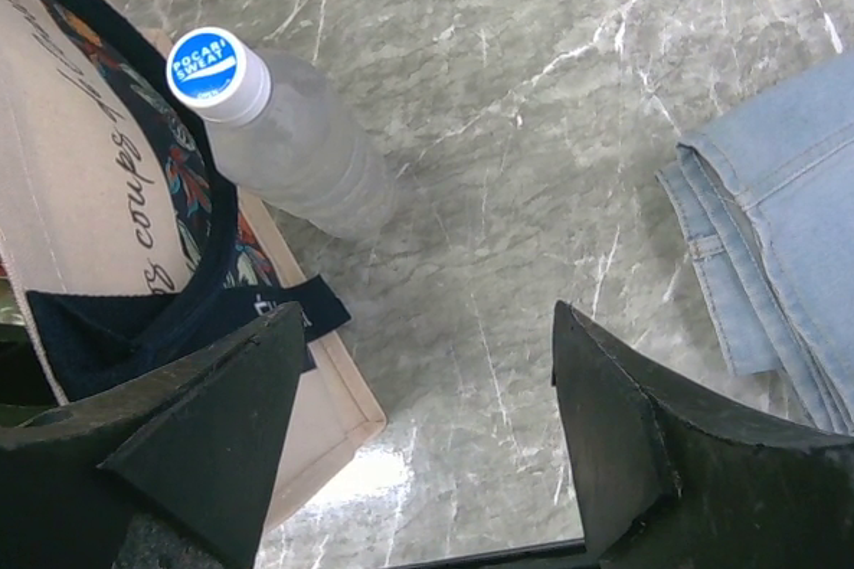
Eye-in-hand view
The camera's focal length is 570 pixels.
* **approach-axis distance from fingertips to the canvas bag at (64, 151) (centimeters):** 5.6
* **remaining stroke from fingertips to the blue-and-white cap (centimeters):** 8.9
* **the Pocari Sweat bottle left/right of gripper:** left
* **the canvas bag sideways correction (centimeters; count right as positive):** -11.6
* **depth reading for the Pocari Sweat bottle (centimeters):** 23.2
